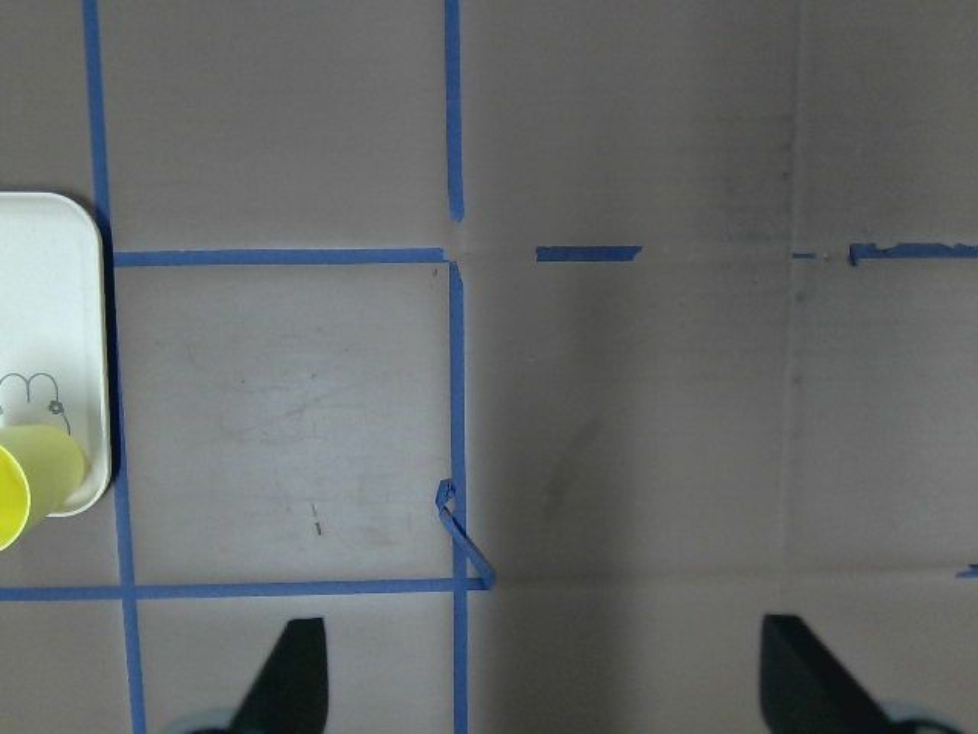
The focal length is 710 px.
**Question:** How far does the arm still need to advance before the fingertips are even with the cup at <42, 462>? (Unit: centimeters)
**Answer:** 27.7cm

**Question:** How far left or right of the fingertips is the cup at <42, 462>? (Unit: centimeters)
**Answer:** left by 29.3cm

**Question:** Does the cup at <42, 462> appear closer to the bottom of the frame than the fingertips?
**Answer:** no

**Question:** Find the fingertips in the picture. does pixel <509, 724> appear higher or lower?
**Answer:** lower

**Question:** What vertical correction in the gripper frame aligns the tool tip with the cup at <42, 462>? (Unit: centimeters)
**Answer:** down by 2.9cm

